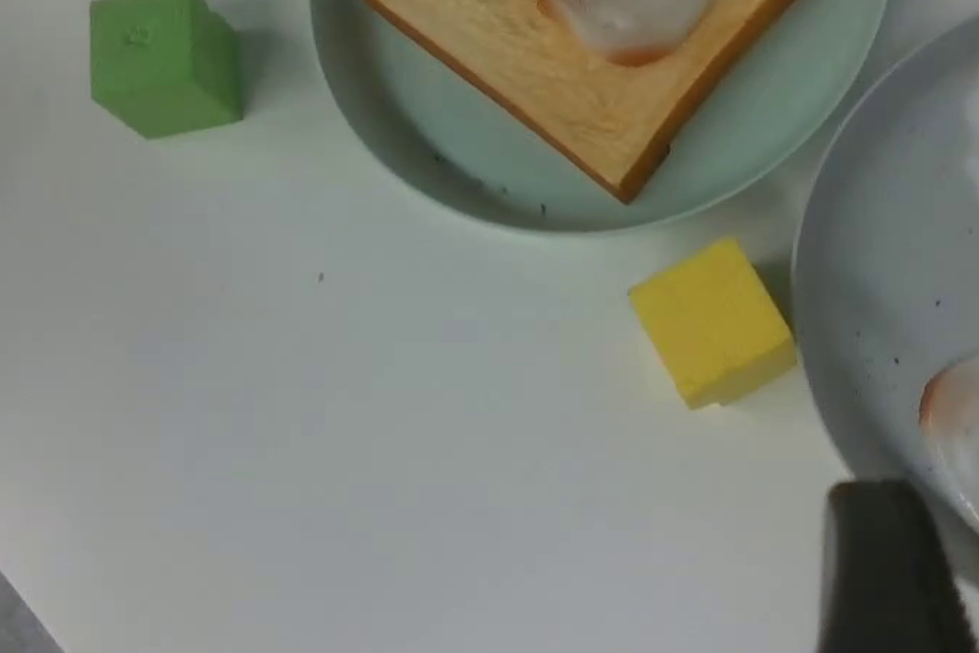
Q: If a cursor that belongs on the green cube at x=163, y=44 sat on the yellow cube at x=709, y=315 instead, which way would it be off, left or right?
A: right
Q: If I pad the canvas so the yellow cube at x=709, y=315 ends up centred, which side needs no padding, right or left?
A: left
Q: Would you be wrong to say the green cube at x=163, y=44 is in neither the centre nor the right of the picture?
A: no
